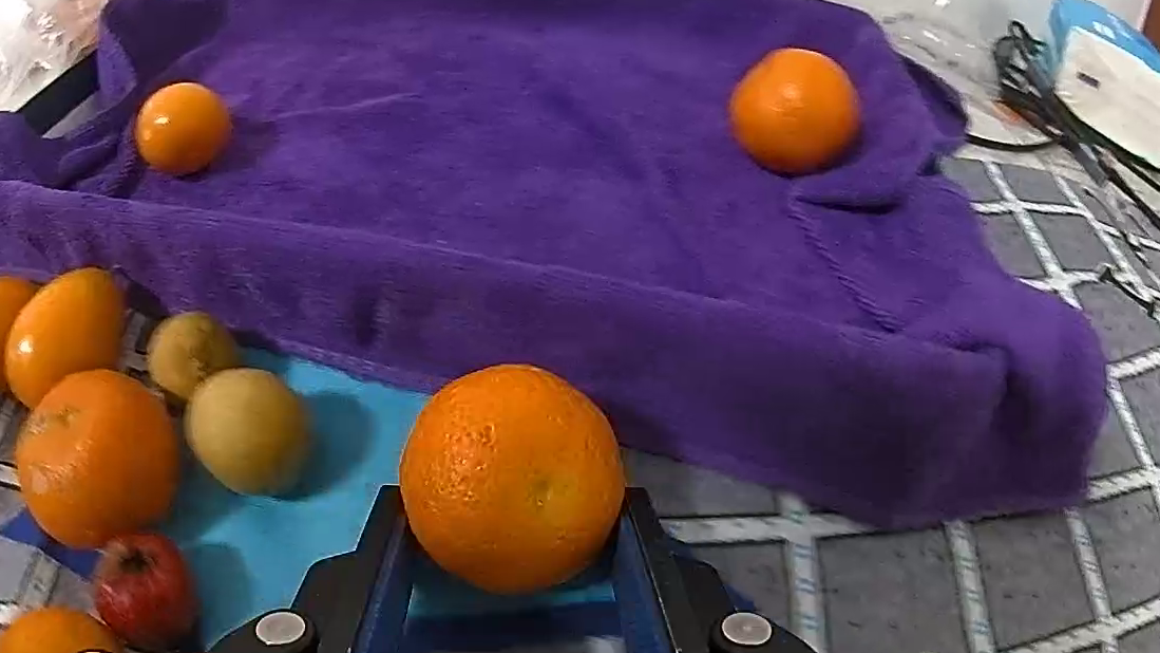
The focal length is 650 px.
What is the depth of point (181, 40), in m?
0.260
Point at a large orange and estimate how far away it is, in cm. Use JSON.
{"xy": [509, 462], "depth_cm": 9.9}
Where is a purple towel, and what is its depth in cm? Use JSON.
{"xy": [479, 156], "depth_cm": 20.4}
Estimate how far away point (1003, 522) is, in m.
0.122
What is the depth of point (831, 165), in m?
0.187
